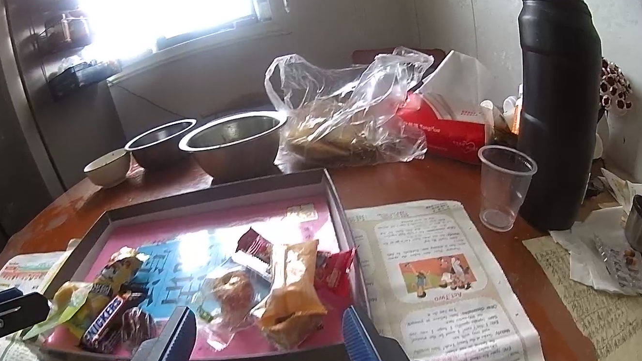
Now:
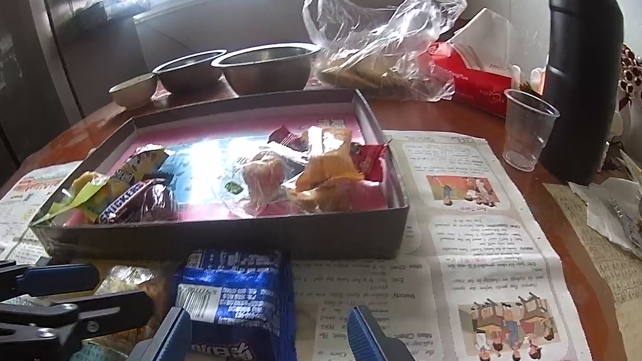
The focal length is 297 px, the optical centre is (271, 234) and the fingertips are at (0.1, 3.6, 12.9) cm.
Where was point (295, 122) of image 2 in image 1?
[266, 211]
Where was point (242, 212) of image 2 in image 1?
[216, 340]
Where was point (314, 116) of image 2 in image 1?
[284, 202]
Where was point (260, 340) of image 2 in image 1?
out of view
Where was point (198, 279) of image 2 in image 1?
out of view
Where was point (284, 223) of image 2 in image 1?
[254, 360]
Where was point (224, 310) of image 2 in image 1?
out of view
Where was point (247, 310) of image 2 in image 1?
out of view
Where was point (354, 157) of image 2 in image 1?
[320, 273]
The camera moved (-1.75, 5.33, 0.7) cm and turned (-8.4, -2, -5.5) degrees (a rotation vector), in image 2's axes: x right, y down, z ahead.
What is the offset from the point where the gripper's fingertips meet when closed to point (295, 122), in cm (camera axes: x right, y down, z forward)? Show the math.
In image 1: (266, 211)
Lens distortion: too large to triangulate
Depth ≈ 32.0 cm
Right of the camera ≈ 2.7 cm
Down from the camera ≈ -12.6 cm
Offset = (right, down, depth) - fingertips = (2.7, -12.6, 32.0) - (0.1, 3.6, 12.9) = (2.6, -16.2, 19.1) cm
If I closed now, would that point be between the fingertips? no
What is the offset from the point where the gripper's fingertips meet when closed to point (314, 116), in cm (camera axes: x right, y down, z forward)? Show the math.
In image 1: (284, 202)
Lens distortion: too large to triangulate
Depth ≈ 32.8 cm
Right of the camera ≈ 5.0 cm
Down from the camera ≈ -13.9 cm
Offset = (right, down, depth) - fingertips = (5.0, -13.9, 32.8) - (0.1, 3.6, 12.9) = (4.9, -17.5, 19.9) cm
If I closed now, would that point be between the fingertips? no
